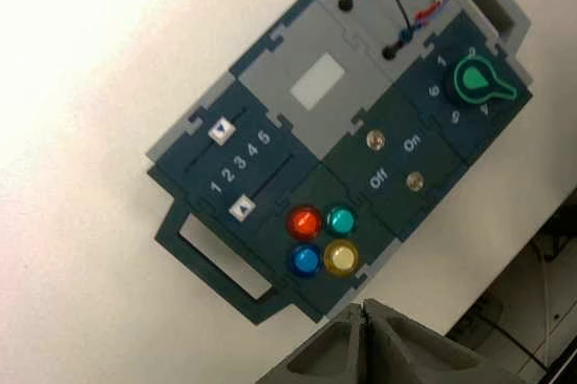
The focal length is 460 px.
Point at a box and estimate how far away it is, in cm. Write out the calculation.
Position in the image: (340, 165)
Endpoints: (253, 44), (433, 210)
Size in pixels = √((433 − 253)² + (210 − 44)²) = 245 px
True size ≈ 22.0 cm
Depth = focal length × true size / size in pixels = 460 × 22.0 / 245 = 41.3 cm
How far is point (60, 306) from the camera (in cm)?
45.2
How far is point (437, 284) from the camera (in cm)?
54.1
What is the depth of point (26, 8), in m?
0.422
